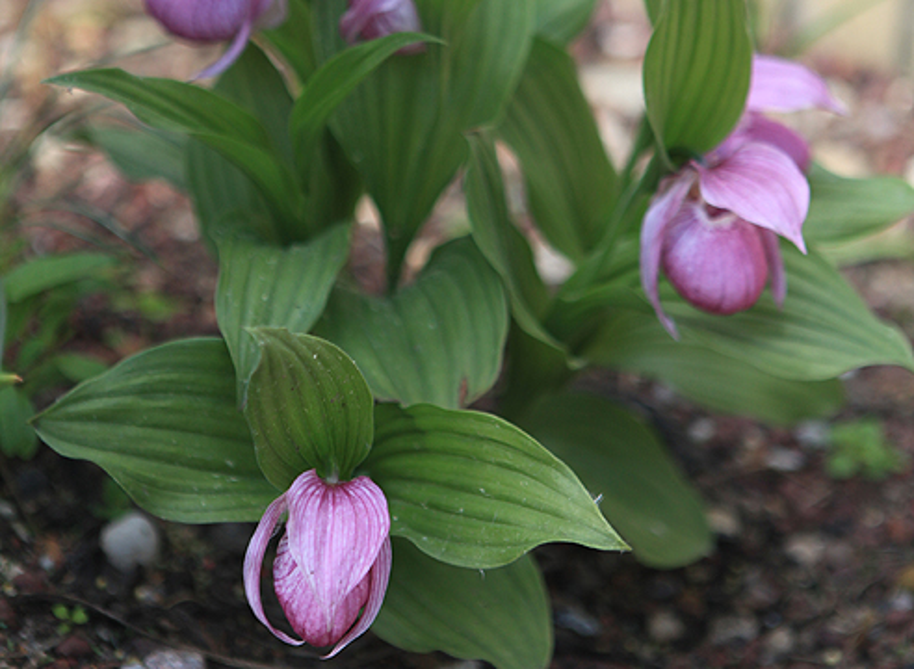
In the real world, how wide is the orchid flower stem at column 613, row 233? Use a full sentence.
From the image, the width of the orchid flower stem at column 613, row 233 is estimated at 0.5 cm.

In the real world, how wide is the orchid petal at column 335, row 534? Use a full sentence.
From the image, the width of the orchid petal at column 335, row 534 is estimated at 2.9 cm.

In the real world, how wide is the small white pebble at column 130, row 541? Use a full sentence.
From the image, the width of the small white pebble at column 130, row 541 is estimated at 2.1 cm.

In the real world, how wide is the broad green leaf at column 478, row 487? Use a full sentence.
From the image, the width of the broad green leaf at column 478, row 487 is estimated at 4.8 cm.

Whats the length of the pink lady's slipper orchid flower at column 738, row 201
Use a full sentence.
The real-world length of the pink lady's slipper orchid flower at column 738, row 201 comes to approximately 9.8 cm.

